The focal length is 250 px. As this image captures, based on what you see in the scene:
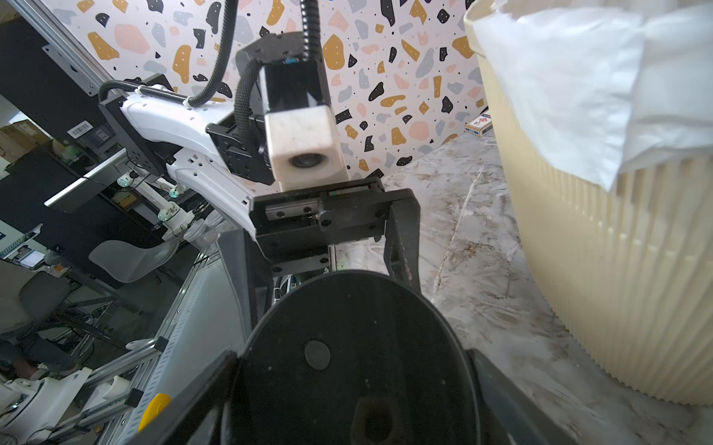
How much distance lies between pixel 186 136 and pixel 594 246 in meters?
0.42

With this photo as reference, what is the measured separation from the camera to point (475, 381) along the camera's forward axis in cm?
8.3

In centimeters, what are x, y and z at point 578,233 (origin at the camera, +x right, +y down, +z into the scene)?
(15.4, 0.8, 16.8)

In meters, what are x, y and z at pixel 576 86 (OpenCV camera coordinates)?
(0.084, -0.047, 0.093)

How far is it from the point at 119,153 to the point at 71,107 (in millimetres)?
135

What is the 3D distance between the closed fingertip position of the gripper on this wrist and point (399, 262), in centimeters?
10.2

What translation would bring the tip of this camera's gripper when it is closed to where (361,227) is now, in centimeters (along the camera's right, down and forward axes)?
(0.7, -4.6, 11.0)

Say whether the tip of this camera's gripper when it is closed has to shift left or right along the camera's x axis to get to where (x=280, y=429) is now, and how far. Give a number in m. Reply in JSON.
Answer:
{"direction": "left", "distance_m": 0.023}

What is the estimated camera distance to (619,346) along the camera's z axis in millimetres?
198

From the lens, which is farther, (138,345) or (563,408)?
(138,345)

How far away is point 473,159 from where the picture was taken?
556mm

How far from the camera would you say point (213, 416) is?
78mm

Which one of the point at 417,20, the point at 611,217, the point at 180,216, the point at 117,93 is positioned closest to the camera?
the point at 611,217

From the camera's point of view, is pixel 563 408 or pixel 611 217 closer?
pixel 611 217

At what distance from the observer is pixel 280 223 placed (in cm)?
19.6

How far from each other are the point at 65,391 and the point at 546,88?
1.08 meters

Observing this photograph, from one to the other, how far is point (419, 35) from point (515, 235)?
19.47 inches

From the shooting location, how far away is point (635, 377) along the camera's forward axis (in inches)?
8.35

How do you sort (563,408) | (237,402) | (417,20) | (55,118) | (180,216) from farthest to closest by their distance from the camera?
(180,216) → (55,118) → (417,20) → (563,408) → (237,402)

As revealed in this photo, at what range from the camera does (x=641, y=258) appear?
13.3 centimetres

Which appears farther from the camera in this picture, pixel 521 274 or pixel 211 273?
pixel 211 273

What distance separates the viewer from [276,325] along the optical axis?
0.294 feet

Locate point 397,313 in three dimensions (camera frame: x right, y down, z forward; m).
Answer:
(0.017, 0.031, 0.090)

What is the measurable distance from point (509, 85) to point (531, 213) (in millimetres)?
145

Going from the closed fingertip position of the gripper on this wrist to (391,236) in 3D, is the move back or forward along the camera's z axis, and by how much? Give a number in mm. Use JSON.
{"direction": "forward", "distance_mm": 102}

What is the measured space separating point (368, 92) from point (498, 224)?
1.468 ft

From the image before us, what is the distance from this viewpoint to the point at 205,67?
0.59 metres
